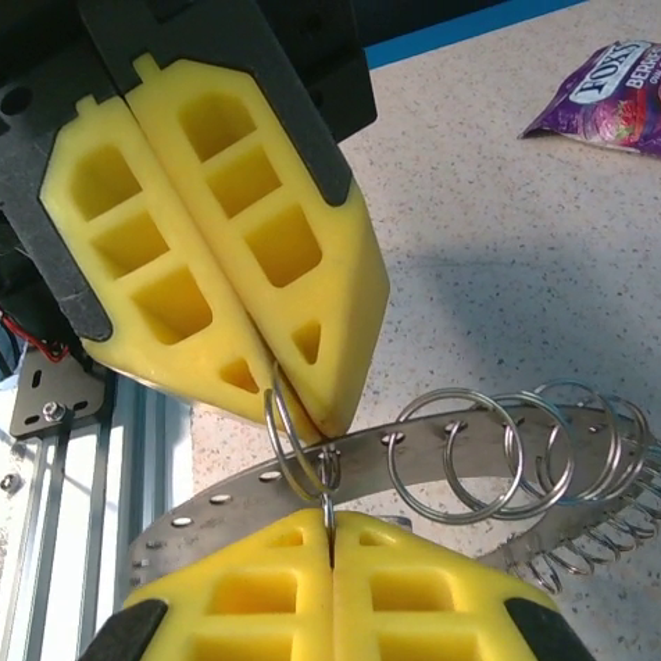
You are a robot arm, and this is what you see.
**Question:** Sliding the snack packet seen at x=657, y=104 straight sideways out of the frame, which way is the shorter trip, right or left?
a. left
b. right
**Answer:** b

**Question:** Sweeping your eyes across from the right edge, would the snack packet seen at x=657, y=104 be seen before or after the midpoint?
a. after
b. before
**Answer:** b

